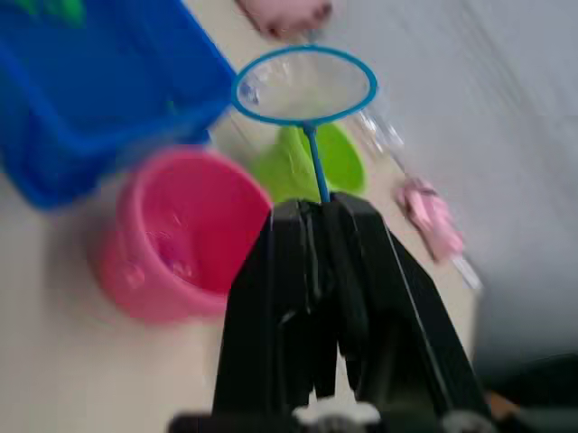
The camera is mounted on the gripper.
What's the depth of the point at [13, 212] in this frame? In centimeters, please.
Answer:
24.5 centimeters
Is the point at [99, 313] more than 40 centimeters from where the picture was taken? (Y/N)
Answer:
N
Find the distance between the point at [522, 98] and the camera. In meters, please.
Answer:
0.688 meters
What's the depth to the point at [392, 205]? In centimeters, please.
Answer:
71.5 centimeters
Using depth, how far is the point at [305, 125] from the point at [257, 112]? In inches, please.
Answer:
1.1 inches
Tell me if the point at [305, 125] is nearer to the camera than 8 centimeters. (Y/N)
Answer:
N
